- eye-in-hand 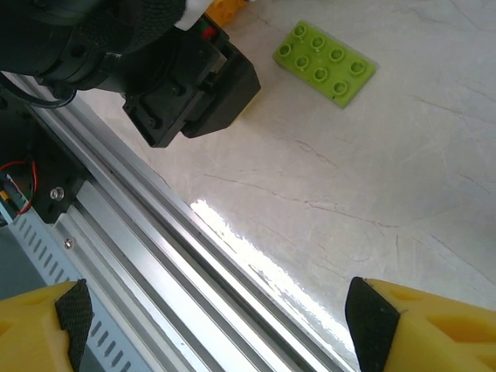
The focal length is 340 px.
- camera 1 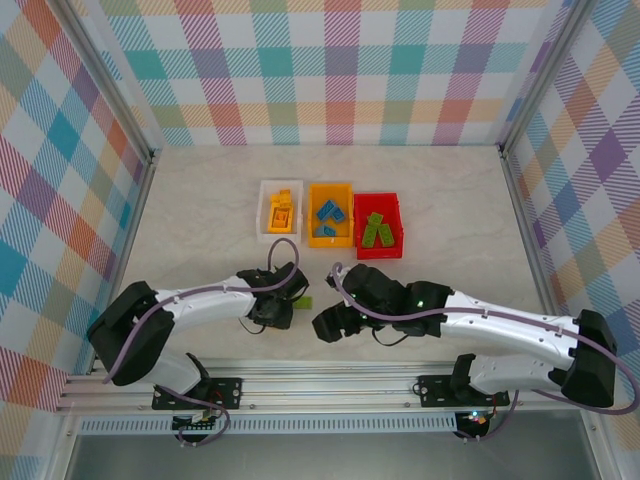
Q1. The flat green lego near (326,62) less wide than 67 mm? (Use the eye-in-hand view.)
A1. yes

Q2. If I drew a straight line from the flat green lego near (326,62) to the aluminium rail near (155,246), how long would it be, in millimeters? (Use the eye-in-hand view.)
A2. 194 mm

